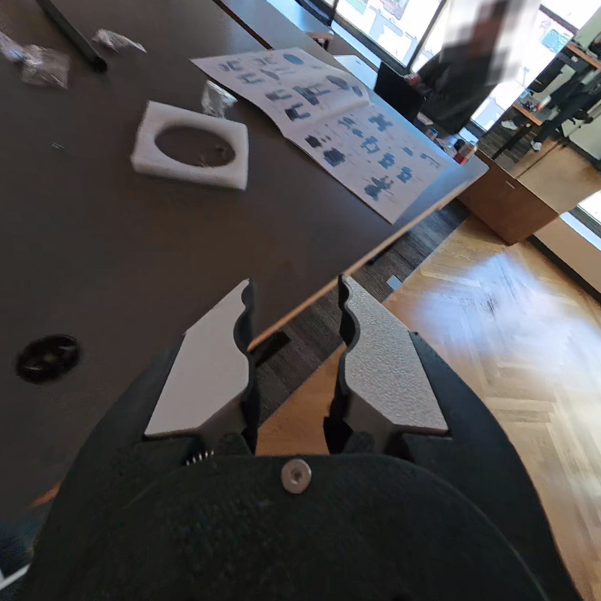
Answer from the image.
The z-distance from the camera to point [286, 487] is 50 mm.
The z-distance from the camera to point [374, 425] is 65 mm.
The z-distance from the camera to point [539, 151] is 2274 mm.
